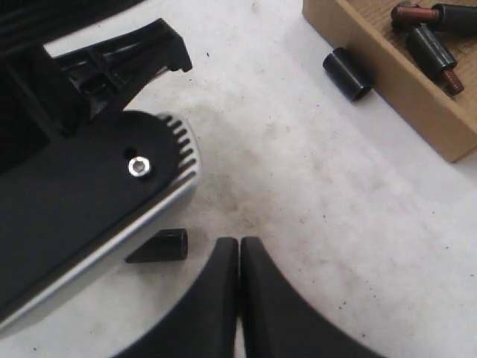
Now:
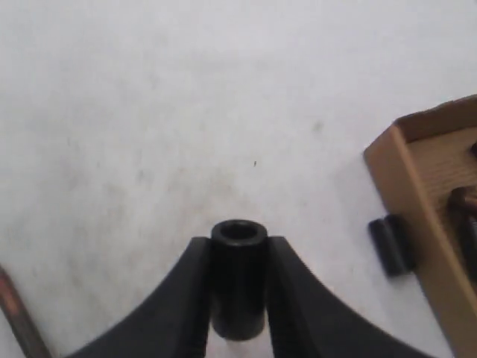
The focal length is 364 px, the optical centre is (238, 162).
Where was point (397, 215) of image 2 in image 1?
[345, 47]
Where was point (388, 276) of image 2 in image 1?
[352, 101]
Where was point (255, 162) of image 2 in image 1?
[207, 54]
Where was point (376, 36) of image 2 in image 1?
out of view
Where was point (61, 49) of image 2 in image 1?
hidden
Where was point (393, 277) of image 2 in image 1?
[357, 101]
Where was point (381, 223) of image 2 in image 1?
[331, 56]
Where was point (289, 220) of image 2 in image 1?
[252, 88]
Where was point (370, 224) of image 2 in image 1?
[323, 63]
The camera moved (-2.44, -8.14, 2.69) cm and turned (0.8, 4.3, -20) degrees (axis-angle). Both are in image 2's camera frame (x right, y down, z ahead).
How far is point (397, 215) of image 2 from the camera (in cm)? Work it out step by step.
Match in image 1: (345, 47)
Lens distortion: small
Without the rotation = (345, 47) rotated by (-0.8, -4.3, 20) degrees = (347, 93)
Parallax in y = 93 − 215 = -122 px
Pixels from centre = 93 − 162 = -69 px
Depth = (focal length × move down − pixels from centre × move ahead) ÷ parallax = (364 × (-8.14) − (-69) × 2.69) ÷ (-122) = (-2962.96 − (-185.61)) ÷ (-122) = -2777.35 ÷ (-122) = 22.8 cm
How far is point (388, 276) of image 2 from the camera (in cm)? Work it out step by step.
Match in image 1: (352, 101)
Lens distortion: small
Without the rotation = (352, 101) rotated by (-0.8, -4.3, 20) degrees = (336, 144)
Parallax in y = 144 − 276 = -132 px
Pixels from centre = 144 − 162 = -18 px
Depth = (focal length × move down − pixels from centre × move ahead) ÷ parallax = (364 × (-8.14) − (-18) × 2.69) ÷ (-132) = (-2962.96 − (-48.42)) ÷ (-132) = -2914.54 ÷ (-132) = 22.1 cm
